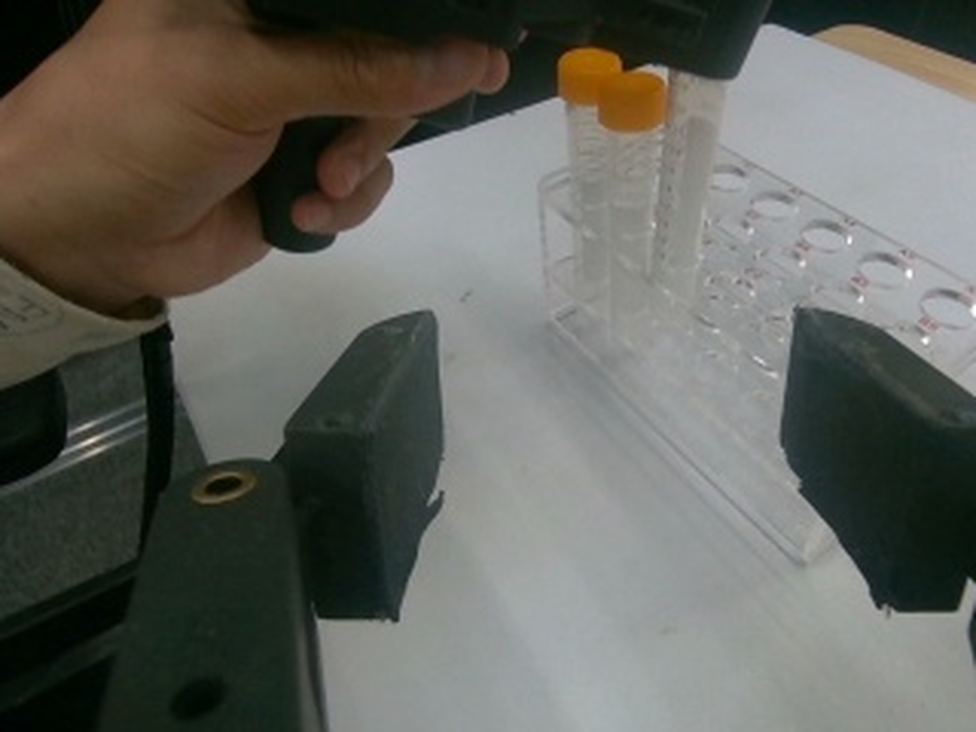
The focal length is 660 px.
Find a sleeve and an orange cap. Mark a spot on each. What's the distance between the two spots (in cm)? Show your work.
Sleeve: pixel (4, 327), depth ≈ 18.2 cm
Orange cap: pixel (632, 93), depth ≈ 19.9 cm
Difference in the image plane ≈ 19.0 cm
Depth difference = 19.9 - 18.2 = 1.7 cm
Straight-line distance = sqrt(difference in the image plane^2 + depth difference^2) = sqrt(19.0^2 + 1.7^2) = 19.1 cm
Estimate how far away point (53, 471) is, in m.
1.113
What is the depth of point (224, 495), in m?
0.070
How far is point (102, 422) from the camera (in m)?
1.183
